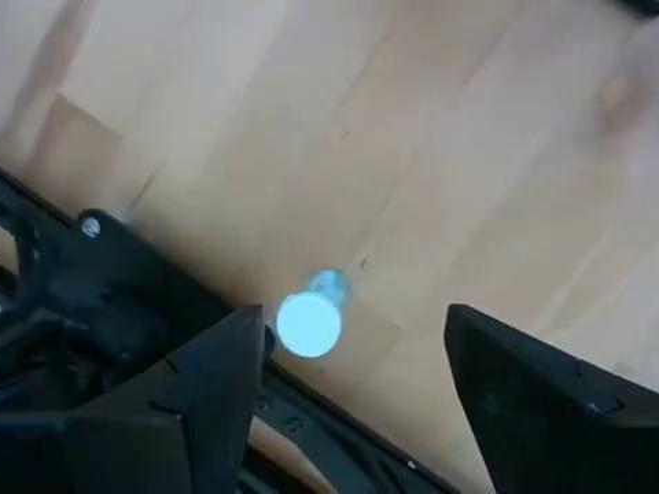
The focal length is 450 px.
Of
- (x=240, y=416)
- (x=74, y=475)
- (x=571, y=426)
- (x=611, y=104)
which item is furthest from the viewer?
(x=611, y=104)

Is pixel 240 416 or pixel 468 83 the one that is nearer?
pixel 240 416

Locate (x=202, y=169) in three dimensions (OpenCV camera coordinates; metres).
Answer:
(-0.070, -0.042, 0.241)

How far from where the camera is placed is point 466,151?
0.721 feet

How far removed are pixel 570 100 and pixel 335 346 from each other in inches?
6.62

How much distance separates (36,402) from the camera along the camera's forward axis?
0.120 metres

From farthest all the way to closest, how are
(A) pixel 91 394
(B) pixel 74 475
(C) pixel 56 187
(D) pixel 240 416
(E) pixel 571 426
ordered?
(C) pixel 56 187 > (A) pixel 91 394 > (D) pixel 240 416 > (E) pixel 571 426 > (B) pixel 74 475

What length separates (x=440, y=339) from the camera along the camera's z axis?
0.237 meters

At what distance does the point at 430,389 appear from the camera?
243mm

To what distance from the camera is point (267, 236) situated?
9.52 inches

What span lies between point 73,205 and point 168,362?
227mm

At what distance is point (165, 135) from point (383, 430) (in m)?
0.205

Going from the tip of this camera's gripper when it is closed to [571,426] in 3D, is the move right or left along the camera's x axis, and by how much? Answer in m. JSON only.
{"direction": "right", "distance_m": 0.027}

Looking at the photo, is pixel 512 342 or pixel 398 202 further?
pixel 398 202

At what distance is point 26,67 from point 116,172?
0.261 ft

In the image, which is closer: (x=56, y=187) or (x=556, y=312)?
(x=556, y=312)

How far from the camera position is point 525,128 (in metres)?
0.214

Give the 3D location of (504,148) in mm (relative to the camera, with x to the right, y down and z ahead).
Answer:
(84, -47, 217)

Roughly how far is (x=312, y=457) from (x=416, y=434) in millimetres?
62

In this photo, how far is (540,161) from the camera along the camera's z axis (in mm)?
216

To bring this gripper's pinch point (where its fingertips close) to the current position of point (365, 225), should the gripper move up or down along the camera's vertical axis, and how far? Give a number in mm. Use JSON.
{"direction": "up", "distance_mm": 31}

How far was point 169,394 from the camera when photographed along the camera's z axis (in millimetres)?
62

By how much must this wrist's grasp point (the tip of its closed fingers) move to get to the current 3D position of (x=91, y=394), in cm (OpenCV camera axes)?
(-10.0, 3.8, 6.1)

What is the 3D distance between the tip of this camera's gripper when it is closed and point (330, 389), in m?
0.154

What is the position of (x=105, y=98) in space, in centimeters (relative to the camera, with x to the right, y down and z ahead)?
(-12.5, -8.3, 24.2)

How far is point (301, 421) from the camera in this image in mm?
228

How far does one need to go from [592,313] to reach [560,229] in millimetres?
46
